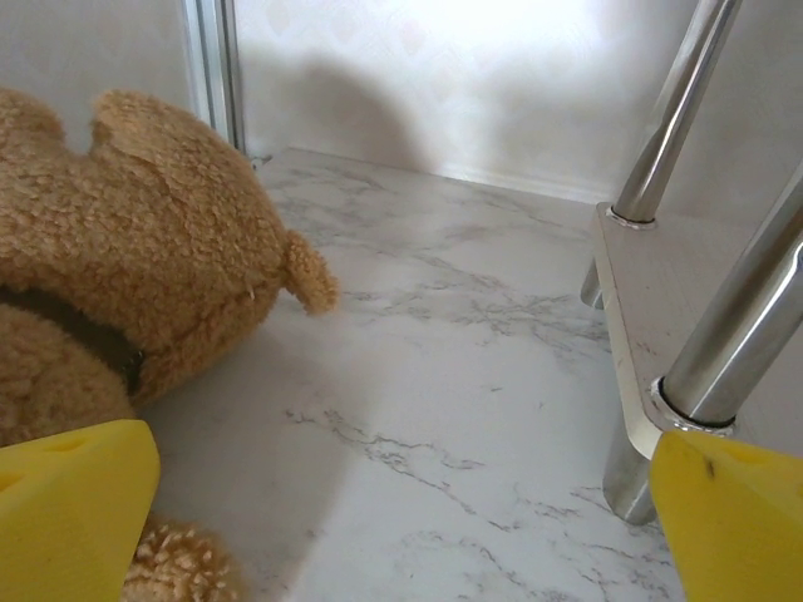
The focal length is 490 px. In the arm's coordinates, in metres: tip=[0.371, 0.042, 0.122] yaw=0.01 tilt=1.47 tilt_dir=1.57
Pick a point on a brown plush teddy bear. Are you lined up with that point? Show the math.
Brown plush teddy bear: pixel (138, 290)
Spot straight below the gripper: below the picture
Gap right in the picture ≈ -0.097 m
Gap up in the picture ≈ 0.087 m
Picture right, in the arm's axes = (cos(yaw), sin(yaw)) = (cos(0.01), sin(0.01)) = (1.000, 0.010)
Picture up, in the arm's axes = (-sin(yaw), cos(yaw)) = (-0.010, 1.000)
Move = gap right × picture right + gap up × picture up = -0.097 × (1.000, 0.010) + 0.087 × (-0.010, 1.000) = (-0.098, 0.086) m
New position = tip + move = (0.371, 0.042) + (-0.098, 0.086) = (0.273, 0.128) m
Distance to move = √((-0.098)² + 0.086²) = 0.130 m
Lined up (within 0.02 m)? 0.130 ≥ 0.02, so no
